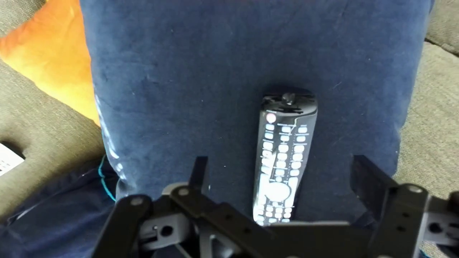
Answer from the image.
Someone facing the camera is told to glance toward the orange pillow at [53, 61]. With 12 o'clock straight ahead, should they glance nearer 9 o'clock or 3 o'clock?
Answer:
3 o'clock
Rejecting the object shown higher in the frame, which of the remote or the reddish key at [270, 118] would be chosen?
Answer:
The remote
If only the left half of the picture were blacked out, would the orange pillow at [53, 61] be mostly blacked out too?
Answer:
Yes
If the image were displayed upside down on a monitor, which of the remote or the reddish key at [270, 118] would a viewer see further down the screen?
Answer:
The reddish key
